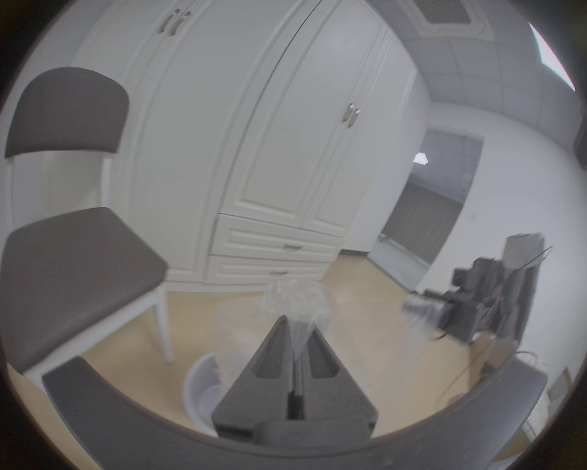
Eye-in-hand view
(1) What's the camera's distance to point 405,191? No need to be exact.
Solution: 537 cm
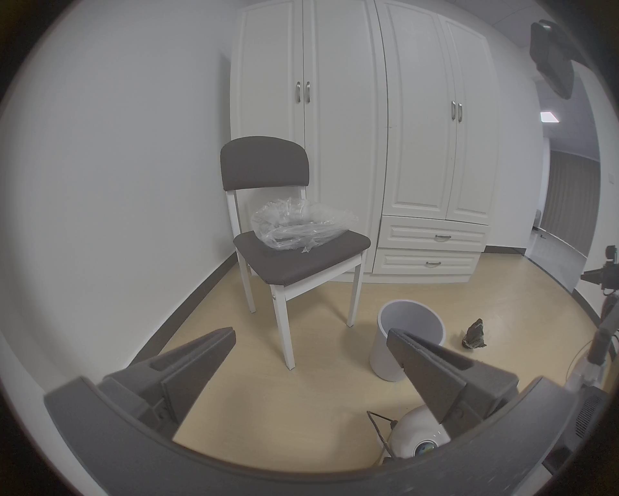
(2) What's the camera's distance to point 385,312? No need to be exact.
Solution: 53 cm
